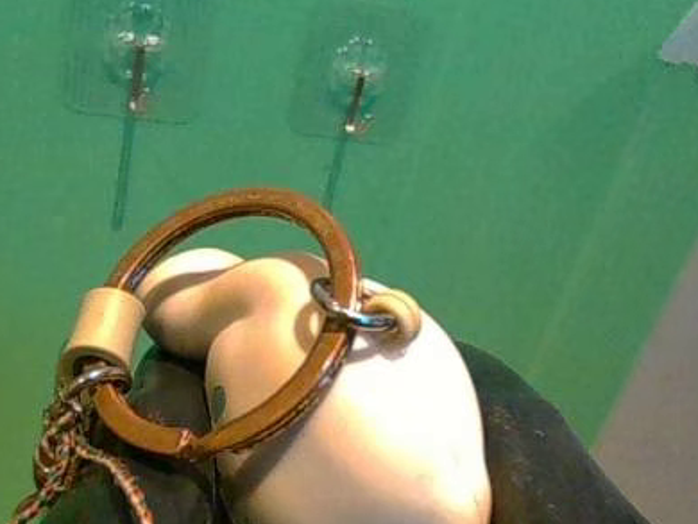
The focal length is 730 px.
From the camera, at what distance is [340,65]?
1.013ft

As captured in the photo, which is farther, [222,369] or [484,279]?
[484,279]

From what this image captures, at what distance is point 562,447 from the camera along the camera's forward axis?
0.072 metres

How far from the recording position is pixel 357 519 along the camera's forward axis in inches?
2.50

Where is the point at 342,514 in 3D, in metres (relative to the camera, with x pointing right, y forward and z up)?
(-0.001, 0.064, -0.022)

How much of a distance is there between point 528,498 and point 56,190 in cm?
25.7

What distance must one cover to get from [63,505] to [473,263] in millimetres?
330

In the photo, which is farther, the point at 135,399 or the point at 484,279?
the point at 484,279

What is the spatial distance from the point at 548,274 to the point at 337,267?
1.152 ft

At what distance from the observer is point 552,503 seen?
0.214 ft

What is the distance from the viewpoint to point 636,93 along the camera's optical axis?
14.84 inches

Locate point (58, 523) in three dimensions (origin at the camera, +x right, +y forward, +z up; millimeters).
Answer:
(-27, 64, -24)

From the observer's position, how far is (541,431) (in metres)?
0.074

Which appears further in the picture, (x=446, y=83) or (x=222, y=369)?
(x=446, y=83)

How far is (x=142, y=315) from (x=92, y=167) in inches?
8.71

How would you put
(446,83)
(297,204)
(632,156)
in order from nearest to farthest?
(297,204) < (446,83) < (632,156)

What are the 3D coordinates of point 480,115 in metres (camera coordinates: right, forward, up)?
(0.059, 0.346, 0.067)

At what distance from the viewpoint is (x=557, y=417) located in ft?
0.253

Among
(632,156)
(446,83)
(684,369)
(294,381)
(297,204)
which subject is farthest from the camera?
(684,369)

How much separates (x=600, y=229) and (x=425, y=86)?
14.1 centimetres

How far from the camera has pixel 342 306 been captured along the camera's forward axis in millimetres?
68

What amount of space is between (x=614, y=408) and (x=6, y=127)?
397 millimetres

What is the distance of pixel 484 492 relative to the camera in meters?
0.067
